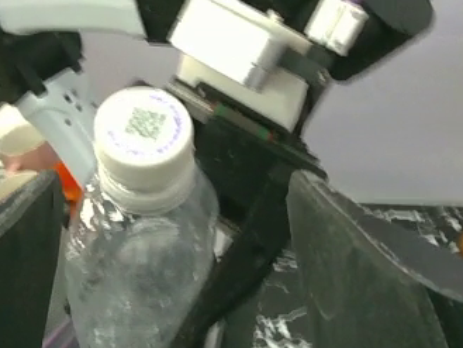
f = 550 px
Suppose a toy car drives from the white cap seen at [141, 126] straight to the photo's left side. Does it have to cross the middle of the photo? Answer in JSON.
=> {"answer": "no"}
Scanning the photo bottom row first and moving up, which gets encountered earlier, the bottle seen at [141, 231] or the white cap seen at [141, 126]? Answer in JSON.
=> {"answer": "the bottle"}
